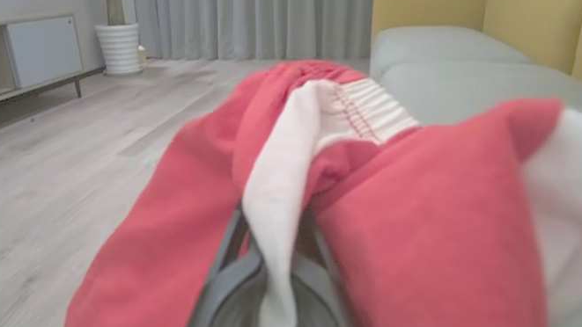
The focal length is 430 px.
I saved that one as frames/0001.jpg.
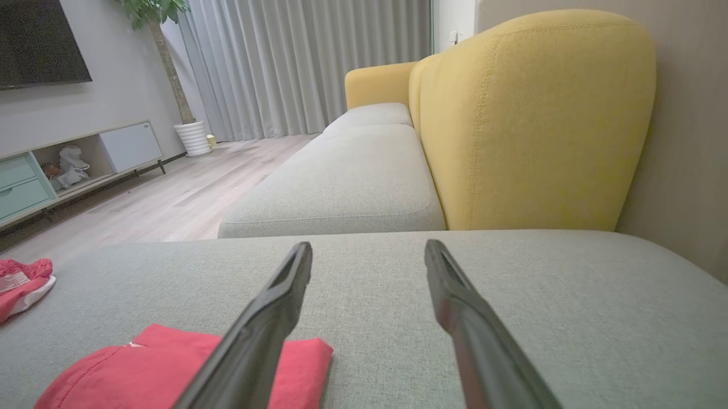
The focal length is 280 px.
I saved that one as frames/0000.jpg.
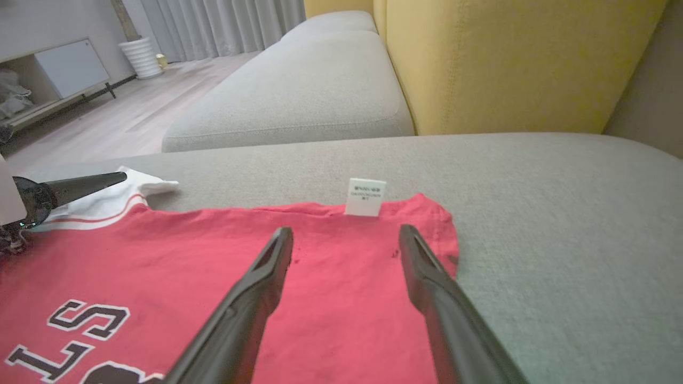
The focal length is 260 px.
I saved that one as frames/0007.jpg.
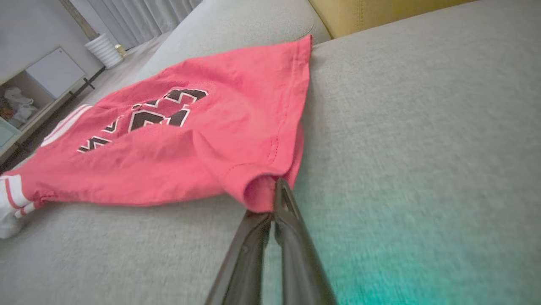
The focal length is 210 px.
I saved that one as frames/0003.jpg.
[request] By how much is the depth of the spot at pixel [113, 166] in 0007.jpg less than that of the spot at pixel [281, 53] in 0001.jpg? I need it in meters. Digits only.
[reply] 3.30
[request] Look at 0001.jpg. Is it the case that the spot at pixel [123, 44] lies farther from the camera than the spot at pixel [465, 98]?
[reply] Yes
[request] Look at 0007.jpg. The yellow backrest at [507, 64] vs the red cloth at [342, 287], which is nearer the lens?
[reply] red cloth
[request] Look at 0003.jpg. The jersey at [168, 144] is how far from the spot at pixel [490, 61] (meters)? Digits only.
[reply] 0.26
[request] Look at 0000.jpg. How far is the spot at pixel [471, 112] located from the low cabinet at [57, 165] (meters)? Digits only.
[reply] 2.94
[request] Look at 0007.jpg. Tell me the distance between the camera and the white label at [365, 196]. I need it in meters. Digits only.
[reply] 0.19
